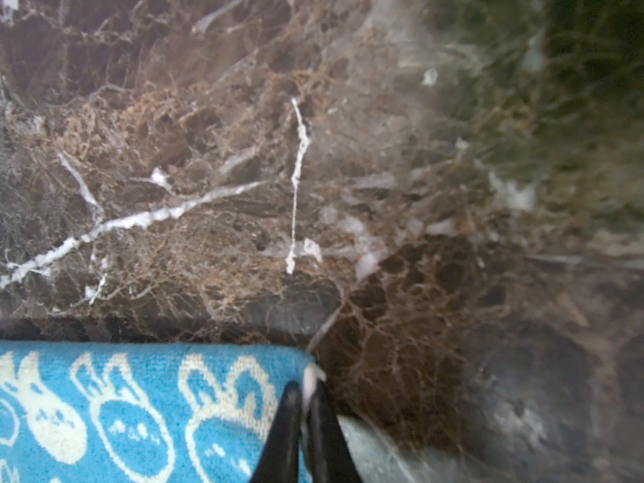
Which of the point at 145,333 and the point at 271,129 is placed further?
the point at 145,333

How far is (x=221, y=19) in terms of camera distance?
93 mm

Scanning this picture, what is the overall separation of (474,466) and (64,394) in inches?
7.02

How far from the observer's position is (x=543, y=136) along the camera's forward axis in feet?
0.240

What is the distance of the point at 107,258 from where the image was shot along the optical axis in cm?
12.2

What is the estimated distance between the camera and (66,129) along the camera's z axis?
12.0cm

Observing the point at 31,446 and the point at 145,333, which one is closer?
the point at 145,333

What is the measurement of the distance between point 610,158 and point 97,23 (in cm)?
18.2

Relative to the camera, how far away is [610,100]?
69mm

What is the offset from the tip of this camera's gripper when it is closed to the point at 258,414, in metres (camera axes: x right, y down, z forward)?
(-0.017, 0.011, 0.007)

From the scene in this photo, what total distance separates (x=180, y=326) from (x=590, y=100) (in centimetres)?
14.9

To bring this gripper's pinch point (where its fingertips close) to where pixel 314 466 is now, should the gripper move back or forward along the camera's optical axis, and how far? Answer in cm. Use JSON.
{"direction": "back", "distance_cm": 2.1}

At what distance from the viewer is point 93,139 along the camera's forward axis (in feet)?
0.381

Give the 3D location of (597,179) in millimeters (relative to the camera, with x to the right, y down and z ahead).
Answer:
(67, -14, 71)

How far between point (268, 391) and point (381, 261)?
61 mm

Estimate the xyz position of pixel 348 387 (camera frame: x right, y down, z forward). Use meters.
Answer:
(0.009, 0.048, 0.095)

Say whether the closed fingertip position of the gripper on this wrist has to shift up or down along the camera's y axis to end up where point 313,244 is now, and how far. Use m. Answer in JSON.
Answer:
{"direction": "up", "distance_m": 0.049}

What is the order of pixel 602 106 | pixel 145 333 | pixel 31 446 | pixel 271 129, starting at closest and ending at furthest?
pixel 602 106 < pixel 271 129 < pixel 145 333 < pixel 31 446

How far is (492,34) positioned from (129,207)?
141 millimetres

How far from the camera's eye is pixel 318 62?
0.282ft

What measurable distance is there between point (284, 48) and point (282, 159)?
0.033 metres

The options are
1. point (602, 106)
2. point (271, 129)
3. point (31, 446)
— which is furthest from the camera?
point (31, 446)

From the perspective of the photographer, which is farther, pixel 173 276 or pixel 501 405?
pixel 173 276

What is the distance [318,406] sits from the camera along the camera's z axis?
8.0 centimetres

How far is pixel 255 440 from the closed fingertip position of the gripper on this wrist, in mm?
30

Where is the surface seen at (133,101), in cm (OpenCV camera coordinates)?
(-7.9, -5.5, 10.7)

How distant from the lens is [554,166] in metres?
0.073
